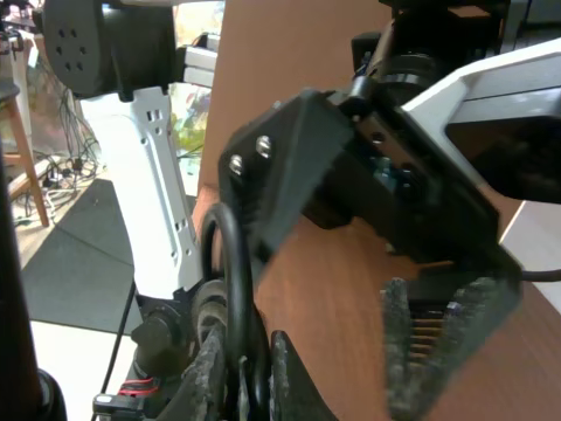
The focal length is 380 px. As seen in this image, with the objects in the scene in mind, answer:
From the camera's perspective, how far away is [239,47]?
0.773 meters

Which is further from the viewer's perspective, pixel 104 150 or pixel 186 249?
pixel 186 249

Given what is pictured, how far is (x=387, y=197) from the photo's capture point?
0.167m

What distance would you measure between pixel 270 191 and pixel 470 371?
2.093 ft

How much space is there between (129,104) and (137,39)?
0.179 feet

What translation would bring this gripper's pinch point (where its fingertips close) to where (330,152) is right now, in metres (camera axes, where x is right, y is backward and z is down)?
(0.023, -0.041, -0.055)

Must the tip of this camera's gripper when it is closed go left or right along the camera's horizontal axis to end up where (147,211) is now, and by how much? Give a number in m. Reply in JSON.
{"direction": "left", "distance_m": 0.119}

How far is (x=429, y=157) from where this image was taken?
15.8 cm

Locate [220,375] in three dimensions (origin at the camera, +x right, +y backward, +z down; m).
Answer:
(-0.011, -0.068, 0.030)

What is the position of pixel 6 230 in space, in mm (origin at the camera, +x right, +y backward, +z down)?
(-61, -80, 5)

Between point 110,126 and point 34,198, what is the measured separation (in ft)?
6.269

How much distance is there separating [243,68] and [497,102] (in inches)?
29.12

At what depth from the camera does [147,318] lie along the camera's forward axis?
382 millimetres

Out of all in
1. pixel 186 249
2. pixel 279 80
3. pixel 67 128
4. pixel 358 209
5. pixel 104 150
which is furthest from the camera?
pixel 67 128

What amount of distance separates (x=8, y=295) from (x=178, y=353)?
35.8cm

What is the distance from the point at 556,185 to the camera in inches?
4.87

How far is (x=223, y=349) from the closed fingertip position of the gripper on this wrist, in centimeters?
1.9

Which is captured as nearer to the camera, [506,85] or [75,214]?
[506,85]

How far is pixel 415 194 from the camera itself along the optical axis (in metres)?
0.161

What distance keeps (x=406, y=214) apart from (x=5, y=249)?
0.147m

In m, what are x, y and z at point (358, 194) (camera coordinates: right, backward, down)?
(0.035, -0.177, -0.007)

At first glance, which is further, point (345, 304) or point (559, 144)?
point (345, 304)

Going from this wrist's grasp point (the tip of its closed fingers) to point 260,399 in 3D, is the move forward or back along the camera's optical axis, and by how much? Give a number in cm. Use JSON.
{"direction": "back", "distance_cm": 2.5}

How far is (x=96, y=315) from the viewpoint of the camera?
4.962 feet

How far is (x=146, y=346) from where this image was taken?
402mm

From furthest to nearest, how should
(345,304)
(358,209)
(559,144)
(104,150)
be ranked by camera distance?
(345,304), (104,150), (358,209), (559,144)

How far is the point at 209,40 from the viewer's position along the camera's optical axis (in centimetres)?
157.8
